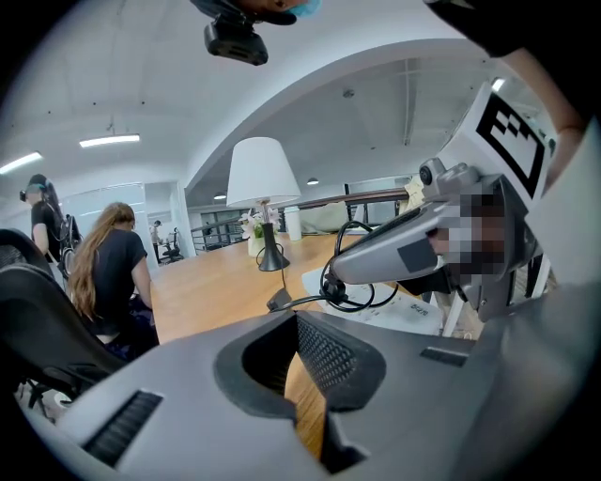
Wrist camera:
Q: What distance is the plug at 335,281 from the camera at?
A. 0.12 metres
B. 0.20 metres
A: A
Q: Which is the more distant of point 186,129 and the strip at 405,307?
A. point 186,129
B. the strip at 405,307
A: A
Q: Range to point 194,146?
A. 6.78 metres
B. 4.78 metres
C. 2.37 metres
D. 3.36 metres
A: C
Q: Which one is farther, camera-wise: point 402,351 or point 373,149?
A. point 373,149
B. point 402,351
A: A
